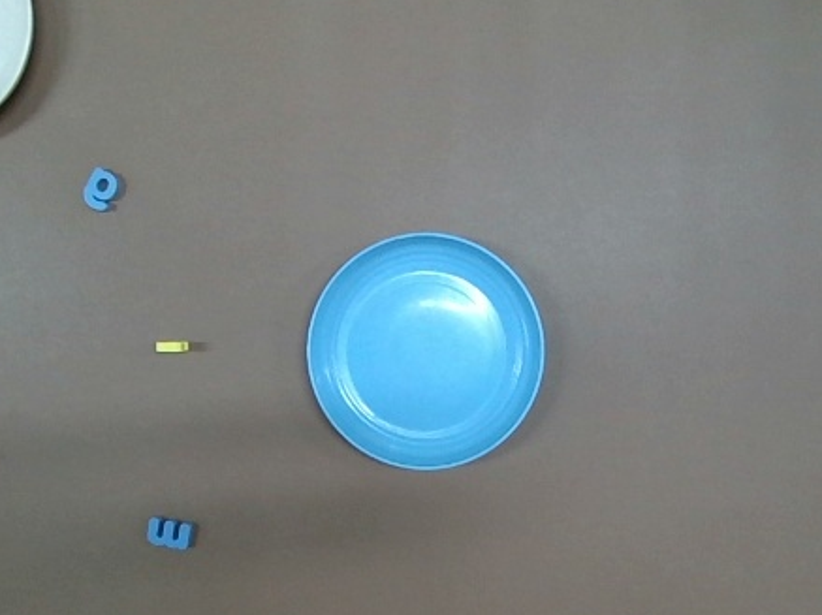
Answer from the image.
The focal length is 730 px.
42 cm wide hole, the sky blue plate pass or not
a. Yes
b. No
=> a. Yes
